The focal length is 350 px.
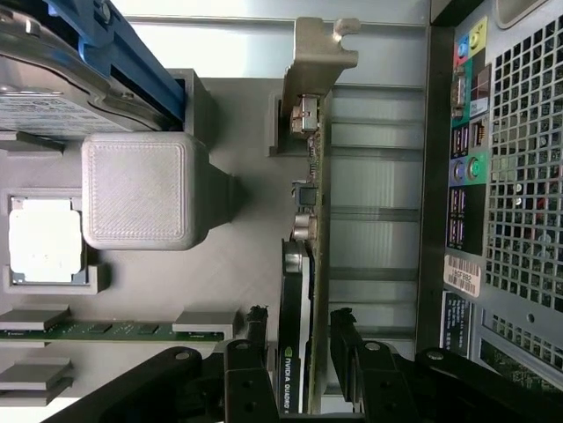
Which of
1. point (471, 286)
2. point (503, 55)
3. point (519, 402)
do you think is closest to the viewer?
point (519, 402)

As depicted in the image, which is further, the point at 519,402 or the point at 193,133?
the point at 193,133

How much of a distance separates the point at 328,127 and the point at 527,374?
16.7 cm

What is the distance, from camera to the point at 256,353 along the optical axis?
0.101 meters

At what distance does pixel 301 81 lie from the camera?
0.409ft

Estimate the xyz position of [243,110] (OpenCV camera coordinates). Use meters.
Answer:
(-0.024, -0.068, 0.223)

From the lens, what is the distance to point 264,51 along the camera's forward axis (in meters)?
0.225

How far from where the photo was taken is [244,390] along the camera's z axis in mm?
81

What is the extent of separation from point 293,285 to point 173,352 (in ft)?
0.202

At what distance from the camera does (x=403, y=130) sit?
0.748 ft

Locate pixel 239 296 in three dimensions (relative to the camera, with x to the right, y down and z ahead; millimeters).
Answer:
(-27, 53, 230)

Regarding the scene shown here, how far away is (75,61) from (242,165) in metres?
0.134

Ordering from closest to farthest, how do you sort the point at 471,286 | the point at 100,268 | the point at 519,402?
the point at 519,402 → the point at 471,286 → the point at 100,268

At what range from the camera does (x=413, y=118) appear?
0.227 metres

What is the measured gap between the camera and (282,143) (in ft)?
0.693

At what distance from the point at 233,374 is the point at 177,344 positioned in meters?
0.129

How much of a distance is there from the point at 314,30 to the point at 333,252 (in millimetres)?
156

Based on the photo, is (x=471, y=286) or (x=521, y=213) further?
(x=471, y=286)

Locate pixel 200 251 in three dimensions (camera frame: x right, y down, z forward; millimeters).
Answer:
(-53, 23, 228)

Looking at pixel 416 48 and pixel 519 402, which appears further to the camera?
pixel 416 48

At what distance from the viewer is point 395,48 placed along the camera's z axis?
225 millimetres

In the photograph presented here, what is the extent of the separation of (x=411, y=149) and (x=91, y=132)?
0.637ft

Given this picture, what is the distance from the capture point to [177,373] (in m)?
0.091
